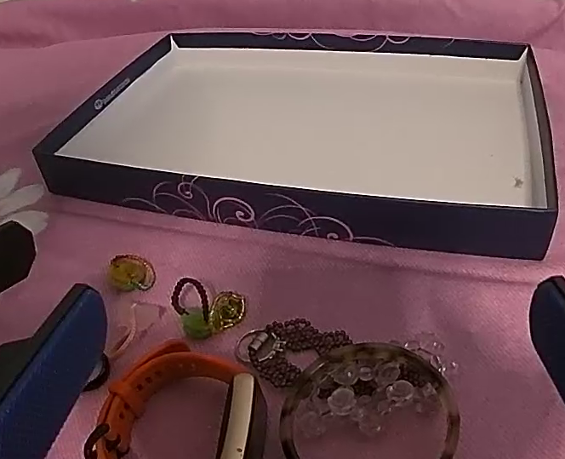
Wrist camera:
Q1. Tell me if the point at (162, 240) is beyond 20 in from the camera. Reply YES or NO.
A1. NO

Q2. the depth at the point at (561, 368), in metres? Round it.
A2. 0.09 m

